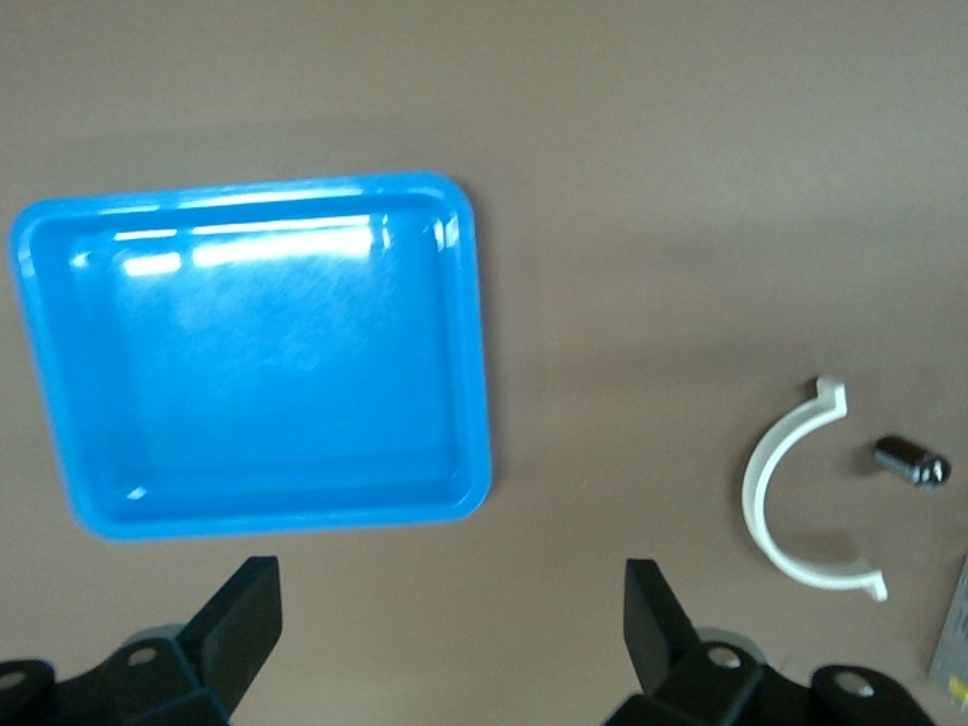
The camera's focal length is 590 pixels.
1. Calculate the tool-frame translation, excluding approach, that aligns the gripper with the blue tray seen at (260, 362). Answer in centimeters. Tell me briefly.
Shift 17.1 cm to the left and 4.2 cm up.
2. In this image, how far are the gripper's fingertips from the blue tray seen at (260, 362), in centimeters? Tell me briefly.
Around 35.1 cm, I'd say.
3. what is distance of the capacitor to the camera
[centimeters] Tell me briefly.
Roughly 44.6 cm from the viewpoint.
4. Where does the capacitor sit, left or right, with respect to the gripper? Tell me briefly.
For the capacitor, it's right.
